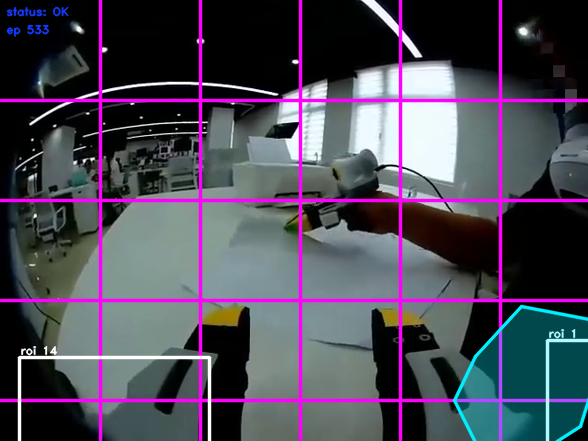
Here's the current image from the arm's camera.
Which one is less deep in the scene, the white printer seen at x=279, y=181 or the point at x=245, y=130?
The white printer seen at x=279, y=181.

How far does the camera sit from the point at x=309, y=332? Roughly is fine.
Around 0.2 m.

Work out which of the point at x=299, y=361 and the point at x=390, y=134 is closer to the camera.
the point at x=299, y=361

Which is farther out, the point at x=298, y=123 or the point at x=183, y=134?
The point at x=183, y=134 is more distant.

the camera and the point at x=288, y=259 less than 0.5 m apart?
Yes

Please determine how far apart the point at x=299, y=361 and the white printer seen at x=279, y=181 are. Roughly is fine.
About 0.6 m.

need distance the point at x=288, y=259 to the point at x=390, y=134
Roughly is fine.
2.8 m or so.

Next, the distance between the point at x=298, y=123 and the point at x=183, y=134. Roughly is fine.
They're about 5.2 m apart.

